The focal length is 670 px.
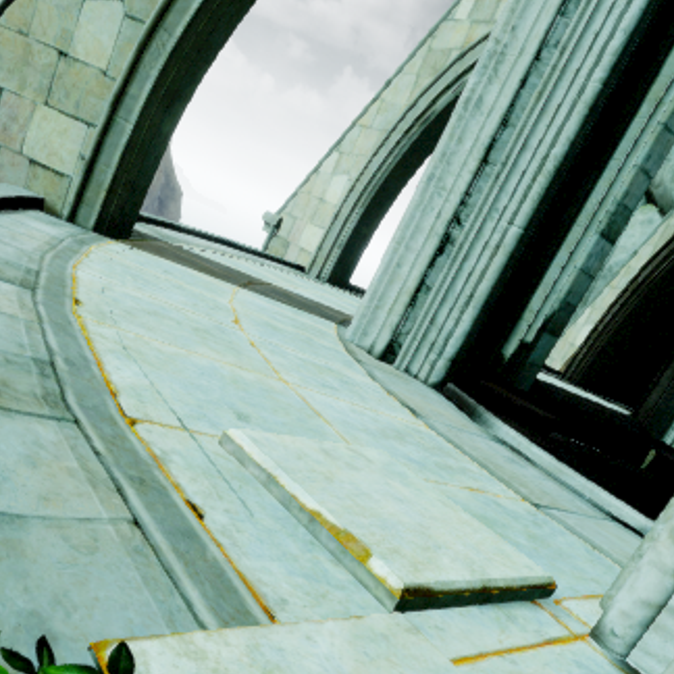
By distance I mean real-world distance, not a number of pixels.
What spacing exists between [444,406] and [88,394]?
3.08 meters

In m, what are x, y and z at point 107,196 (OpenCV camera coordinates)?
(-1.87, -1.12, 5.24)

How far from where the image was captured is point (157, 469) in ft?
5.56

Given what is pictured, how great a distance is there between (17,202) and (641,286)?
36.8ft

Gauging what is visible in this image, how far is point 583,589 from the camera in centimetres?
237

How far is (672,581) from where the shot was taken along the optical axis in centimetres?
191

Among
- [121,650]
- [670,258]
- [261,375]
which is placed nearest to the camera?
[121,650]

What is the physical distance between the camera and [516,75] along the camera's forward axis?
16.8ft

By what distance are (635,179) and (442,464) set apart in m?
6.34

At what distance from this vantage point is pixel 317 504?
1795 millimetres

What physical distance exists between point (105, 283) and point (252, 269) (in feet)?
14.7

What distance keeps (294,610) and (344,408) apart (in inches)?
77.5

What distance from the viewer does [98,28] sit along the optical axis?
510cm

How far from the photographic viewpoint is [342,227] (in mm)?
10965

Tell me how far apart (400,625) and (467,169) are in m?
4.26

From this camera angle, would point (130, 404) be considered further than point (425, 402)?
No

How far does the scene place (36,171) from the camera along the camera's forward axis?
17.2 ft

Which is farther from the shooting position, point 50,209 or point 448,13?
point 448,13

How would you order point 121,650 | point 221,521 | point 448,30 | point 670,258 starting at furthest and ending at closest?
point 670,258 > point 448,30 > point 221,521 > point 121,650

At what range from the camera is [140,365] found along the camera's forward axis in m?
2.49

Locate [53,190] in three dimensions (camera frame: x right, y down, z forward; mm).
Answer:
(-2338, -1195, 5255)

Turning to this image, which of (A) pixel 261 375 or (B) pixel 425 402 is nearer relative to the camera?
(A) pixel 261 375

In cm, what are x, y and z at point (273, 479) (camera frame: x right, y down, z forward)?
(-19, 42, 189)
